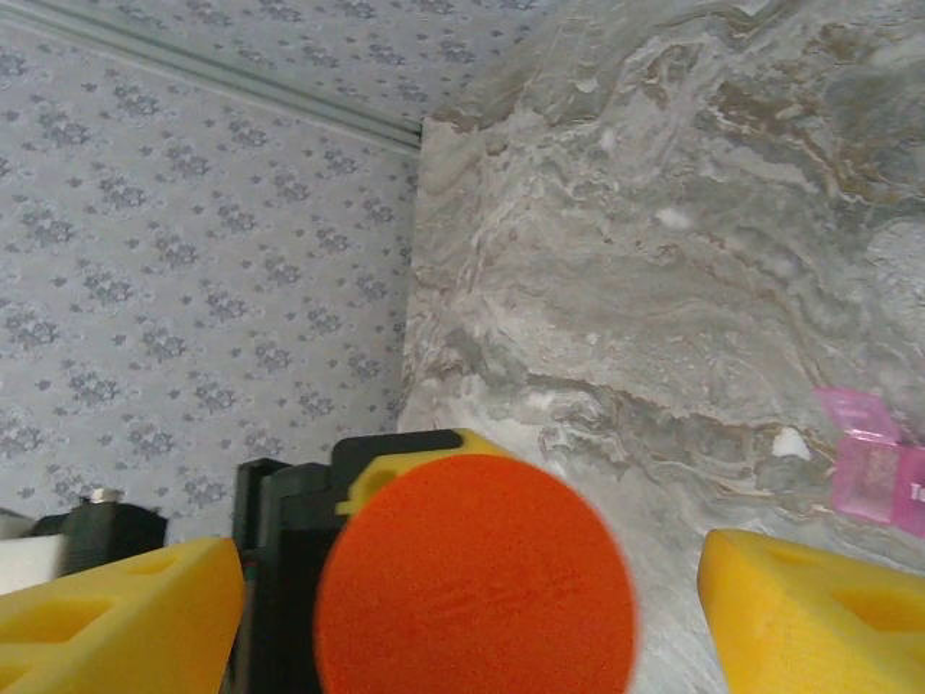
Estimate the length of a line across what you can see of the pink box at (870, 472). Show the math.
True size ≈ 6.0 cm
Endpoints: (870, 395), (870, 519)
Size in the image = 519 - 395 = 124 px
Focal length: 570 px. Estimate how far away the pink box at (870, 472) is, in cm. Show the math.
Depth = focal length × true size / size in the image = 570 × 6.0 / 124 = 27.6 cm
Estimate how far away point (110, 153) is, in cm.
66.0
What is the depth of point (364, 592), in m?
0.09
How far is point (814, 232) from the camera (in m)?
0.33
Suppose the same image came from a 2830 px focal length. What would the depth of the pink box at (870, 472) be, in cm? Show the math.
Depth = focal length × true size / size in the image = 2830 × 6.0 / 124 = 136.9 cm
